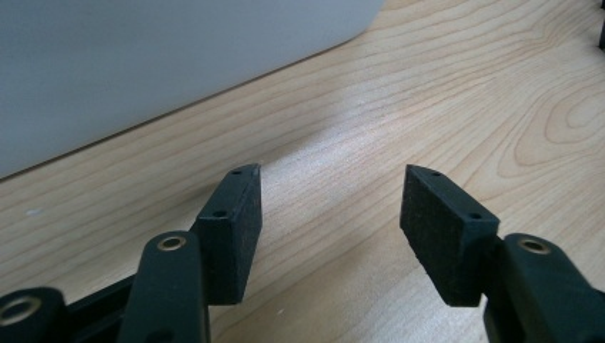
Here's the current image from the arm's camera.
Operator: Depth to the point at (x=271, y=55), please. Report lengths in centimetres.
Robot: 13.0 cm
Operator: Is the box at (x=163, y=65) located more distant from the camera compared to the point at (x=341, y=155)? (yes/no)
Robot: No
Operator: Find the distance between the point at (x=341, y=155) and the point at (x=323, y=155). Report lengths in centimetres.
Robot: 0.8 cm
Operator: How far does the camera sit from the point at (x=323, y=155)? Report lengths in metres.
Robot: 0.132 m
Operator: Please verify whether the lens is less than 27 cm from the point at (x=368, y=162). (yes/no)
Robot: Yes
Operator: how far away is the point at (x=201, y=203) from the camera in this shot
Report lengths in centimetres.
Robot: 11.3 cm
